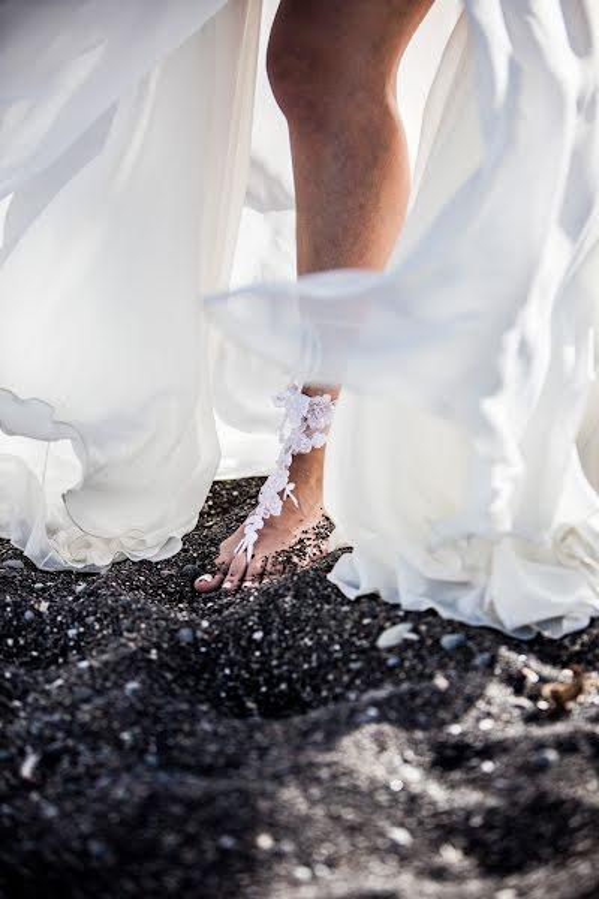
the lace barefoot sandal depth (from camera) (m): 1.71
